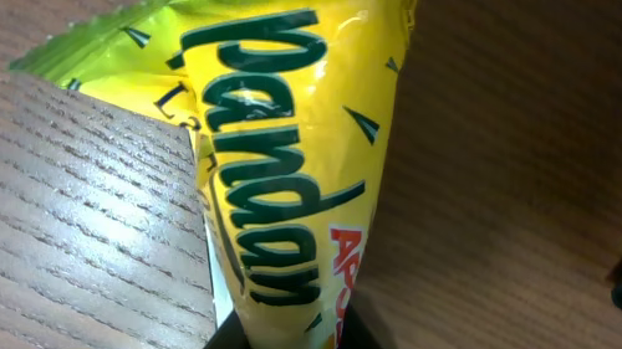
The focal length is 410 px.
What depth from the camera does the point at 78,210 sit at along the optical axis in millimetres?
98

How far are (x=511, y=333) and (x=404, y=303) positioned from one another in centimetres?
3.3

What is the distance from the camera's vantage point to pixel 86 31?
8.8 centimetres

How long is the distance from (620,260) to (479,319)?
0.136 feet

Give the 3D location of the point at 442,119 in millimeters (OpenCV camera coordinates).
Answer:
(32, -13, 101)

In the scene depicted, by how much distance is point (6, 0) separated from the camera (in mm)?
86

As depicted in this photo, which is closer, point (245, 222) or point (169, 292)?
point (245, 222)

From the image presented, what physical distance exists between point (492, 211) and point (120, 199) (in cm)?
9.6

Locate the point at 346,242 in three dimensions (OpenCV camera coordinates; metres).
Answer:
(0.006, 0.011, 0.065)

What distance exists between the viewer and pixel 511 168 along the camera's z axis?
0.11 metres

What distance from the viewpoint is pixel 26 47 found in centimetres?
8.8

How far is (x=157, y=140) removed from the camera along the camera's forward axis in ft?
0.32

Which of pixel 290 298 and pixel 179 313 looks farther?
pixel 179 313

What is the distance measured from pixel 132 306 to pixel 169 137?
0.155 feet

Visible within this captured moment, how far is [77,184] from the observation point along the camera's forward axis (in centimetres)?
9.7

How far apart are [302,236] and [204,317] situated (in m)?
0.06

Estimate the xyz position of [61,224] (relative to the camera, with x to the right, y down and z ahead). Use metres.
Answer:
(-0.063, 0.013, 0.099)

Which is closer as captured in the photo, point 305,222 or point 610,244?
point 305,222

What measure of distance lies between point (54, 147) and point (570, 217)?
13.3 centimetres

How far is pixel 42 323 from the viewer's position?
0.10m

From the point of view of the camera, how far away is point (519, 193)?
10.7 centimetres
